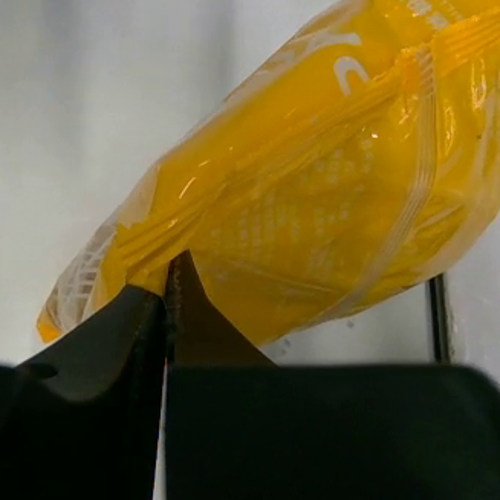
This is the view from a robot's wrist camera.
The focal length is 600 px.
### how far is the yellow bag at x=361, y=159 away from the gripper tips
Around 5.5 cm.

